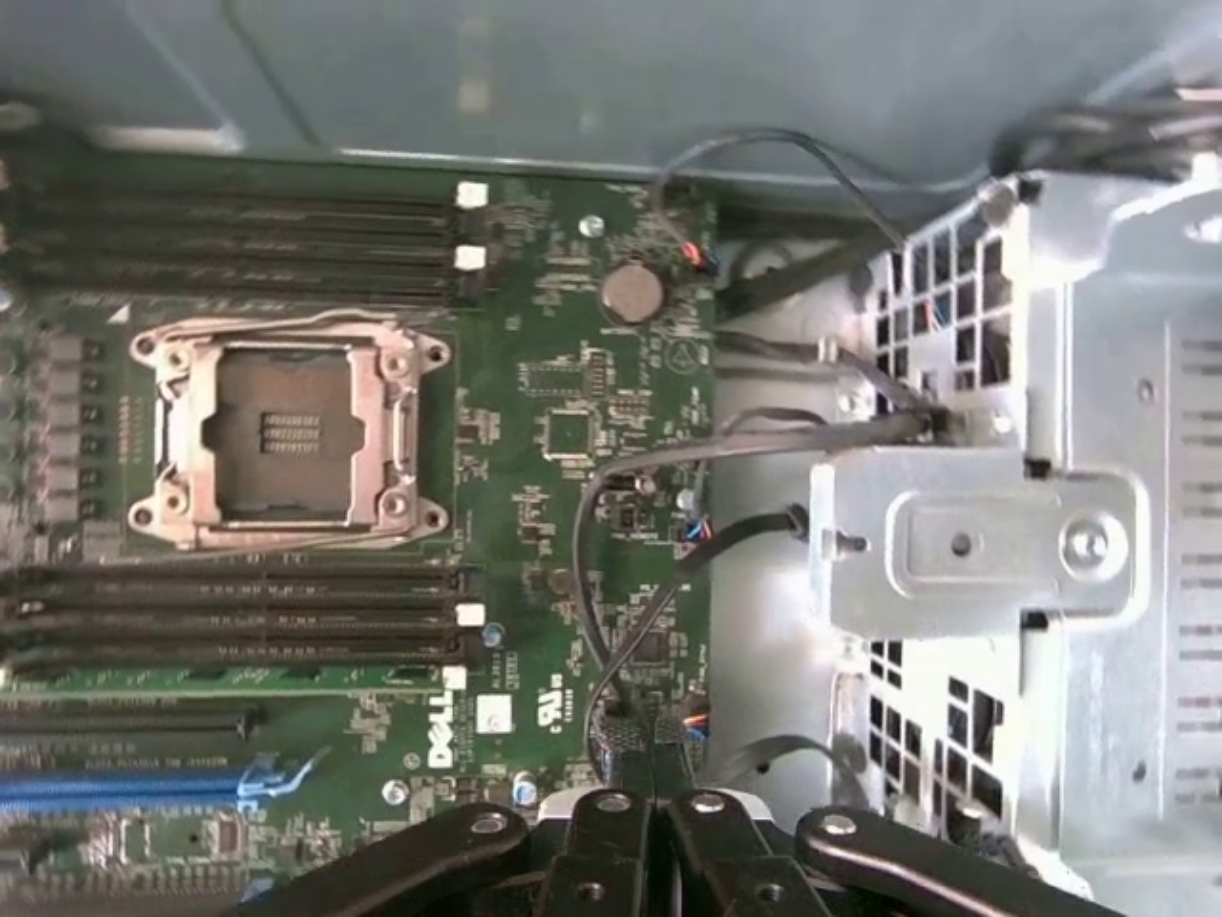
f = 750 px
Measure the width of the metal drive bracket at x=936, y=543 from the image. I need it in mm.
roughly 47 mm
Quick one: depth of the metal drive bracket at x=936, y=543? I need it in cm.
roughly 18.9 cm
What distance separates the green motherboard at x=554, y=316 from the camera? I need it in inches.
roughly 10.2 in
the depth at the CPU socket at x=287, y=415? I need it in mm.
roughly 248 mm
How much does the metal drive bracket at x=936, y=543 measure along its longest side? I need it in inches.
roughly 3.6 in
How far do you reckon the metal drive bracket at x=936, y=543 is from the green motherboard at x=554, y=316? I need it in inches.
roughly 5.6 in
